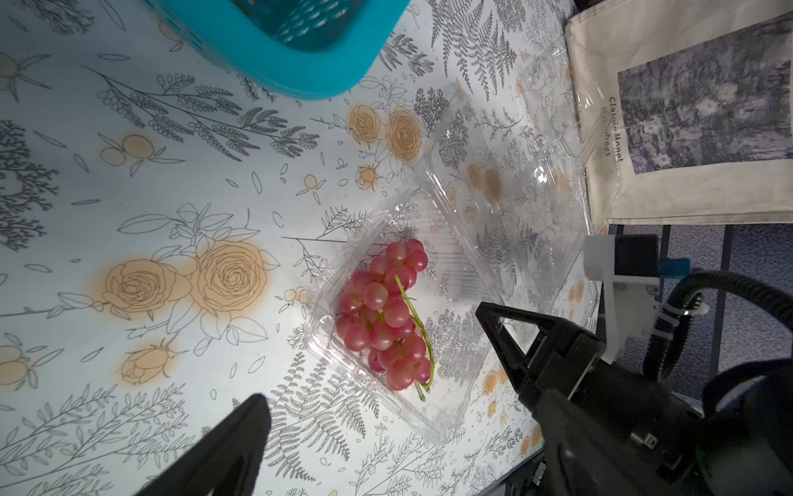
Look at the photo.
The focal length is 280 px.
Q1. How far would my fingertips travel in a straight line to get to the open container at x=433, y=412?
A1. ~240 millimetres

